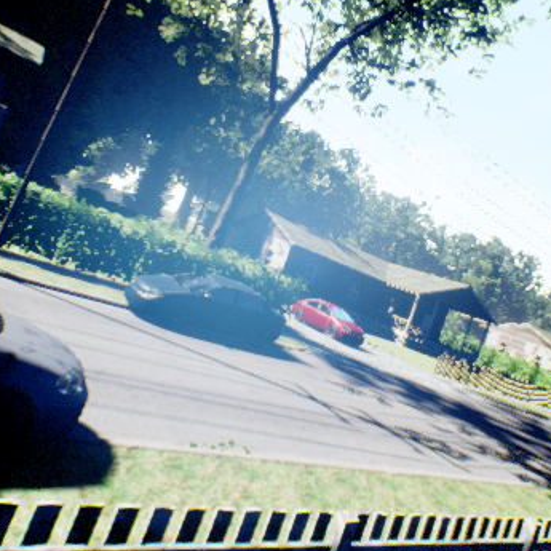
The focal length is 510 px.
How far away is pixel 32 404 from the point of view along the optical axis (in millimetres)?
5486

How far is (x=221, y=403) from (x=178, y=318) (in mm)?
5587

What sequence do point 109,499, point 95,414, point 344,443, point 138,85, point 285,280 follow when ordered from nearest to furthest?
point 109,499
point 95,414
point 344,443
point 285,280
point 138,85

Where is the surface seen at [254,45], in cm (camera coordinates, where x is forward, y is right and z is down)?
(2153, -84, -1005)

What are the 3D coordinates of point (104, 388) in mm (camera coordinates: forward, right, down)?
(8549, -2537, 1673)

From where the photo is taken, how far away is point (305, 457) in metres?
8.66

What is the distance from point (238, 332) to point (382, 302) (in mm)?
31714

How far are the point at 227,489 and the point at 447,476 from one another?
5.39 meters

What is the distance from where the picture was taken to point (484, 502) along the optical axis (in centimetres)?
917

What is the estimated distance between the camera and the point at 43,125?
49455 millimetres

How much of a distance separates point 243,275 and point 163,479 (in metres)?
15.5

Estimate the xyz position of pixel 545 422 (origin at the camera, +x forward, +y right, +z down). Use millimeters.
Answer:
(25529, 13867, 7444)

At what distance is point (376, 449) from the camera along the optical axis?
34.3 feet

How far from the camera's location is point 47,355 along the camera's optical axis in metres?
5.81

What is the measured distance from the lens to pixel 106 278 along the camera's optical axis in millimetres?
19513

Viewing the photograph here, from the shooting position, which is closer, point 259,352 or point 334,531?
point 334,531

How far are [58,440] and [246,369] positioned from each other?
298 inches

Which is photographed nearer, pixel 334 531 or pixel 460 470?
pixel 334 531

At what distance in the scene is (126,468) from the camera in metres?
6.08

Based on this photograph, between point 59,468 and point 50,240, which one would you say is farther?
point 50,240

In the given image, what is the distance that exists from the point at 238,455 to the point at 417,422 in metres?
8.31

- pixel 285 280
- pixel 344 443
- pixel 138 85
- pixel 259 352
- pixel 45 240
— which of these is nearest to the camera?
pixel 344 443

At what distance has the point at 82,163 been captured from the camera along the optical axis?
51.7 metres
